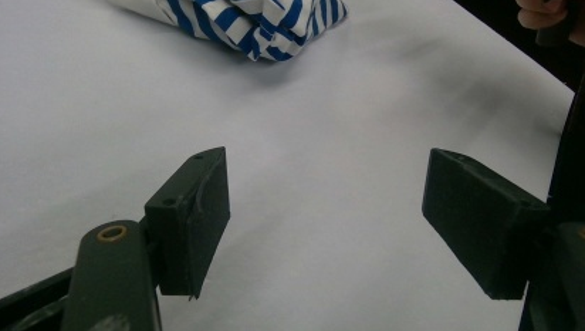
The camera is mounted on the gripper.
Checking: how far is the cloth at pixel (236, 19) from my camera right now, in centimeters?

19.1 centimeters.

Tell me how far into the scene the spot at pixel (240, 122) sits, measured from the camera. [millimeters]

189 millimeters.

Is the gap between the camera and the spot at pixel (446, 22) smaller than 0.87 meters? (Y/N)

Y.

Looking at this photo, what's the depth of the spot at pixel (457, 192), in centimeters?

8.9 centimeters.

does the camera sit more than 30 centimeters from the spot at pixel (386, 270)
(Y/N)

N.

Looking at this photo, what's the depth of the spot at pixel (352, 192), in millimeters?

191 millimeters.

